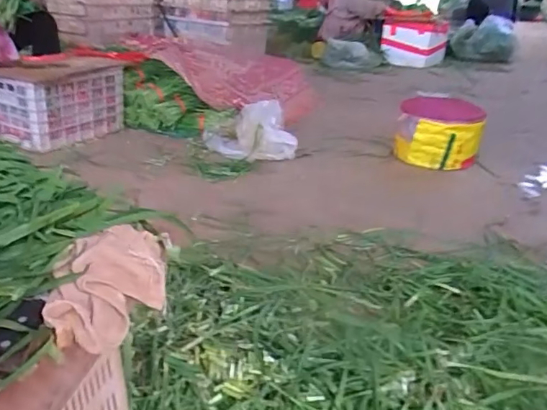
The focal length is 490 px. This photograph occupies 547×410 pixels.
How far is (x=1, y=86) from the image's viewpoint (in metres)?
1.780

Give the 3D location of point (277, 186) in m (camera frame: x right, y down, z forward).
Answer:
(0.012, -0.064, 1.714)

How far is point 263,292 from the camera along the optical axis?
3.305 feet

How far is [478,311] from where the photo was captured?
105.3 centimetres

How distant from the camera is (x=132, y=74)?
2.112 metres

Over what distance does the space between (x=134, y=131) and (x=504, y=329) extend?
1.673 meters

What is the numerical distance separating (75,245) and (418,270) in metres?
0.923

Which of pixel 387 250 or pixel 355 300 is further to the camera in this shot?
pixel 387 250

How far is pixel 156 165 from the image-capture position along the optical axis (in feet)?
5.905

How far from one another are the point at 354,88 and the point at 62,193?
7.760 feet

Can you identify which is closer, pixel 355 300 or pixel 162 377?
pixel 162 377

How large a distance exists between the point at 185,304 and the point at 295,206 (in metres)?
0.724

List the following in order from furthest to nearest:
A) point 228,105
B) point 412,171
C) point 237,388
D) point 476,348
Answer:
point 228,105, point 412,171, point 476,348, point 237,388

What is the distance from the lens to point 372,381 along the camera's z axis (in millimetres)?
771

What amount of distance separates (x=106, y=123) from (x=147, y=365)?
4.892 feet

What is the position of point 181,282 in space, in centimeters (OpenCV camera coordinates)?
(-20.7, 17.4, 110.0)

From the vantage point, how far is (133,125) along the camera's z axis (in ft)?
7.111

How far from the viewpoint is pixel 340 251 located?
1.316 m

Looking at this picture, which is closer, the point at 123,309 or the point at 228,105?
the point at 123,309

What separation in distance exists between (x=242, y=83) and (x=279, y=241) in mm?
1126

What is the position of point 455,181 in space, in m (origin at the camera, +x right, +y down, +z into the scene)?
(0.634, -0.083, 1.779)

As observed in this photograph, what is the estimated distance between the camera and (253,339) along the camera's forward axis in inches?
32.98

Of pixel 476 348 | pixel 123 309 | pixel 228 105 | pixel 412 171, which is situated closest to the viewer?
pixel 123 309
